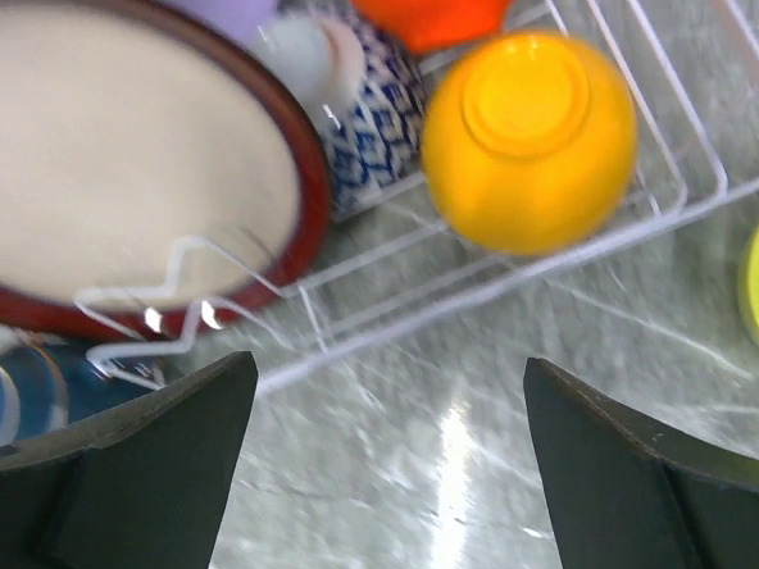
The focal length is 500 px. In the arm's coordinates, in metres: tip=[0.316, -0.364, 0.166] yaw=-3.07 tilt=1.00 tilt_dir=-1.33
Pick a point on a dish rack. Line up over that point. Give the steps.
Dish rack: at (394, 271)
Going straight down, the gripper lands at: (464, 365)
Offset right in the image: about -0.043 m
Offset up in the image: about 0.056 m
Image right, in the arm's axes = (cos(yaw), sin(yaw)) = (cos(-3.07), sin(-3.07)) = (-0.997, -0.072)
Image up, in the arm's axes = (-sin(yaw), cos(yaw)) = (0.072, -0.997)
Move = offset right * image right + offset up * image up = -0.043 * (-0.997, -0.072) + 0.056 * (0.072, -0.997) = (0.047, -0.053) m
Target = tip + move = (0.316, -0.364) + (0.047, -0.053) = (0.363, -0.417) m
Length of the move = sqrt(0.047^2 + (-0.053)^2) = 0.071 m
Lined up before moving (within 0.02 m)? 0.071 >= 0.02, so no
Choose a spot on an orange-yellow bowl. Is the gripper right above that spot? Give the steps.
Orange-yellow bowl: at (531, 136)
Going straight down, the gripper lands at: (464, 365)
Offset right in the image: about 0.040 m
Offset up in the image: about 0.097 m
Image right, in the arm's axes = (cos(yaw), sin(yaw)) = (cos(-3.07), sin(-3.07)) = (-0.997, -0.072)
Image up, in the arm's axes = (-sin(yaw), cos(yaw)) = (0.072, -0.997)
Move = offset right * image right + offset up * image up = 0.040 * (-0.997, -0.072) + 0.097 * (0.072, -0.997) = (-0.033, -0.100) m
Target = tip + move = (0.316, -0.364) + (-0.033, -0.100) = (0.283, -0.464) m
Length of the move = sqrt((-0.033)^2 + (-0.100)^2) = 0.105 m
Lined up (within 0.02 m)? 0.105 >= 0.02, so no
